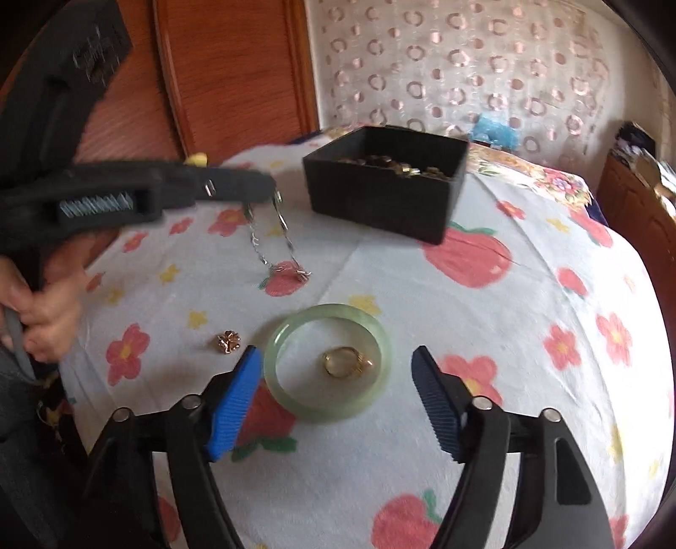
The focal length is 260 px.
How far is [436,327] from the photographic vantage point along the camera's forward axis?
14.9cm

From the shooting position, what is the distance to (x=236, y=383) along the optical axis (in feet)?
0.279

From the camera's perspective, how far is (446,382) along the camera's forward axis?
8.4cm

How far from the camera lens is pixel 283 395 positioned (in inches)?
5.04

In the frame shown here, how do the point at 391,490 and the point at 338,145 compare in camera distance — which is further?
the point at 338,145

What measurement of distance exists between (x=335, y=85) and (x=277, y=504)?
246.3 centimetres

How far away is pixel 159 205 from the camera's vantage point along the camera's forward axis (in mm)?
71

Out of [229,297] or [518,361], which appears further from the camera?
[229,297]

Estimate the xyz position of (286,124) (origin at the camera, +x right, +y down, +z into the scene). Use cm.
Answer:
(-25.3, -80.3, 111.2)

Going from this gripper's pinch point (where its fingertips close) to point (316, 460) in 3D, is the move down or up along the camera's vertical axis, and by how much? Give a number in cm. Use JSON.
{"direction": "down", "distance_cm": 4.9}

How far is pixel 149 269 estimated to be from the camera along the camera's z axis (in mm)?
218

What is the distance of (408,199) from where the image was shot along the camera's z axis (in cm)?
18.2

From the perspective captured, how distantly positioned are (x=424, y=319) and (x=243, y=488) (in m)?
0.142

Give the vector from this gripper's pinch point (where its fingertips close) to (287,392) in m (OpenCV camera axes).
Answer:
(-0.027, 0.022, 0.000)

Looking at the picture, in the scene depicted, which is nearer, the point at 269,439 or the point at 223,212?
the point at 269,439

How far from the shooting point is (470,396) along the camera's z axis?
7.6 cm

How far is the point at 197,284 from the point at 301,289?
9.1cm

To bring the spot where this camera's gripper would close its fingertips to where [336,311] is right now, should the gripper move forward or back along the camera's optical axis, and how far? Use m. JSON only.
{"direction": "forward", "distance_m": 0.034}

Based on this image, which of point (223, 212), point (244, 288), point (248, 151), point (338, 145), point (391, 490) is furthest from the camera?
point (248, 151)

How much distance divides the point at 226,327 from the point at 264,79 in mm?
1202

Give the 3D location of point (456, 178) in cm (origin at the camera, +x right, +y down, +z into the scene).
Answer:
(8.6, -7.6, 16.2)

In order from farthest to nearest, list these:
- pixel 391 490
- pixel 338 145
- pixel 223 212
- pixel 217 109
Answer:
1. pixel 217 109
2. pixel 223 212
3. pixel 338 145
4. pixel 391 490

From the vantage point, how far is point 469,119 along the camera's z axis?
1.488 meters

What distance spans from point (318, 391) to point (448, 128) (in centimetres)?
215.0

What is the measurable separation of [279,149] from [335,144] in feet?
0.729

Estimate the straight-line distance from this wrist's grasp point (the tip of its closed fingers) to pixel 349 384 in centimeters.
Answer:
1.7

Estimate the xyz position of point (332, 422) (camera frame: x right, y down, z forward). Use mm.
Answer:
(-2, 69, 118)
